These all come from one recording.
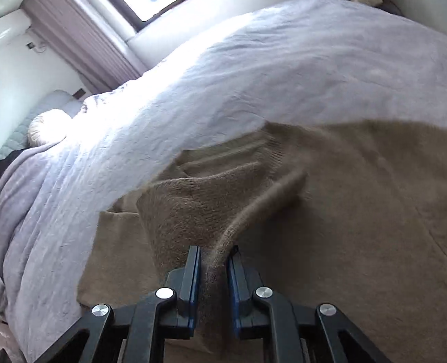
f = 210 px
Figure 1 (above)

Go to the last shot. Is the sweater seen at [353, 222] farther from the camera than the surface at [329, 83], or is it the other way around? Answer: surface at [329, 83]
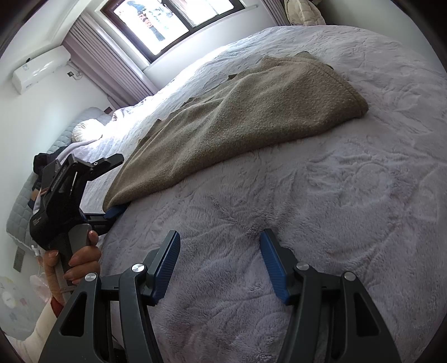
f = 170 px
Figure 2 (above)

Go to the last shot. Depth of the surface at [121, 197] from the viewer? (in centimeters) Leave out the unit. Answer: 24.0
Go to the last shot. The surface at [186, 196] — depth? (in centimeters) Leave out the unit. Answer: 17.8
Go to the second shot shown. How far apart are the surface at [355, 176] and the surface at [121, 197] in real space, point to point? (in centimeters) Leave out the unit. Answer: 29.0
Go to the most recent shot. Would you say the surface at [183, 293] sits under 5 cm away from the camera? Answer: No
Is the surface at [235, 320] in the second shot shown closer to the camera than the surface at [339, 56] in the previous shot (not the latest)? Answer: Yes
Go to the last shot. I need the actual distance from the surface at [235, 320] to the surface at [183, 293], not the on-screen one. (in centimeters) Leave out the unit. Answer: 4.2
